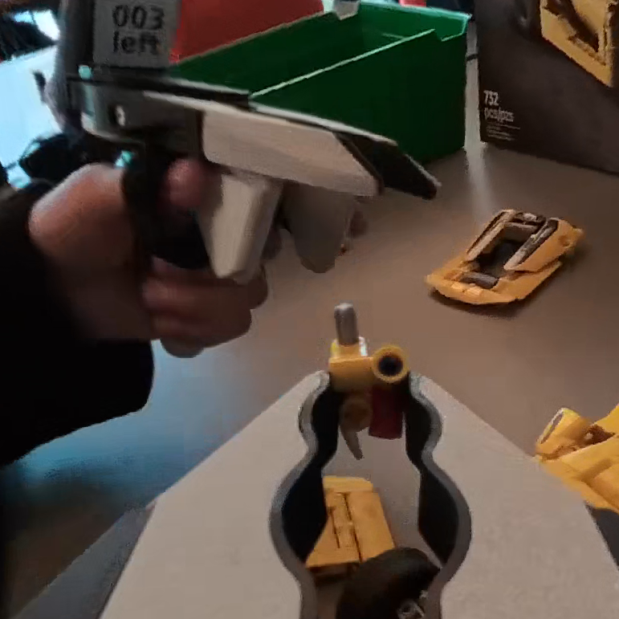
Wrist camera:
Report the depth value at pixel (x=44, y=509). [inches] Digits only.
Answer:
13.7
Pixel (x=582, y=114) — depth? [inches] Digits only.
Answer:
20.4
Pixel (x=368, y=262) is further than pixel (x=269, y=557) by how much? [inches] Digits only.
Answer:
16.2
